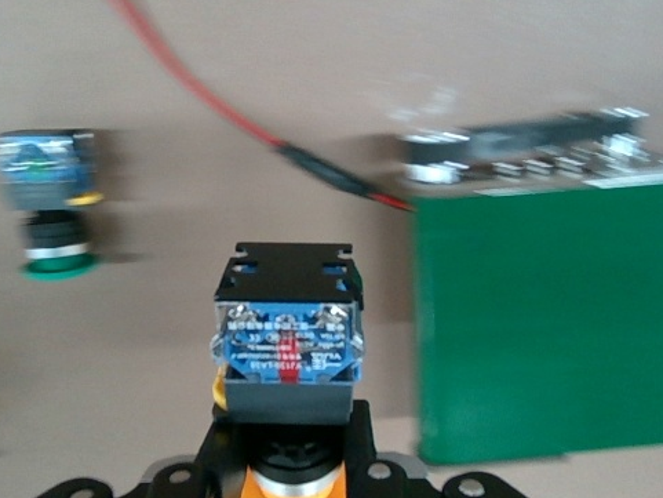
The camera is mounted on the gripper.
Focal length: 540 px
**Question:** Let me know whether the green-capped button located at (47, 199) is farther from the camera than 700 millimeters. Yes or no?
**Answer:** no

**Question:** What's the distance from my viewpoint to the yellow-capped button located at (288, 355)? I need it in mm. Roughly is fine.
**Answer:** 132 millimeters

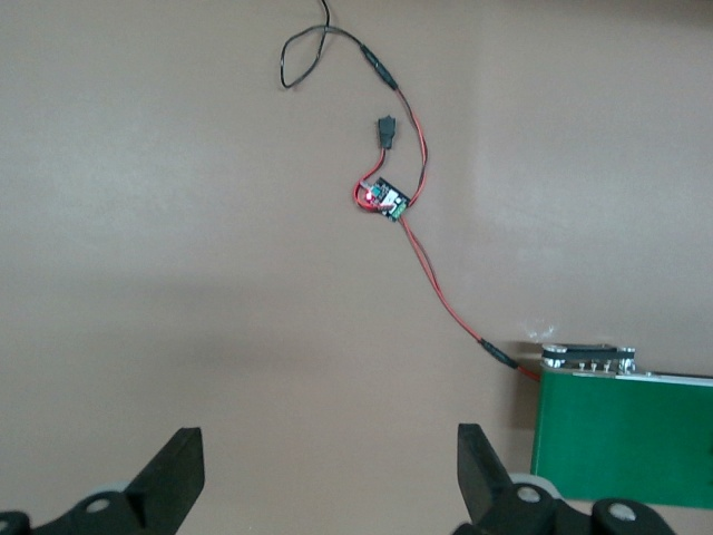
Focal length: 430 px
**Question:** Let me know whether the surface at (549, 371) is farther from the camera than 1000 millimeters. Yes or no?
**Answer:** no

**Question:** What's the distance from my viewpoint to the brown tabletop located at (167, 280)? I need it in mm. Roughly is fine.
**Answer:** 564 millimeters

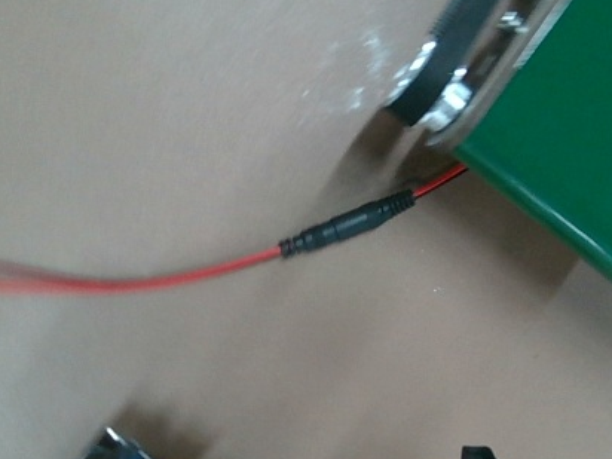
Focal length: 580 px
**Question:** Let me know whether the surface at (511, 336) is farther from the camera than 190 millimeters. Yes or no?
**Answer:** yes

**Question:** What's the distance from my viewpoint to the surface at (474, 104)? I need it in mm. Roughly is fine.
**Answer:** 183 millimeters

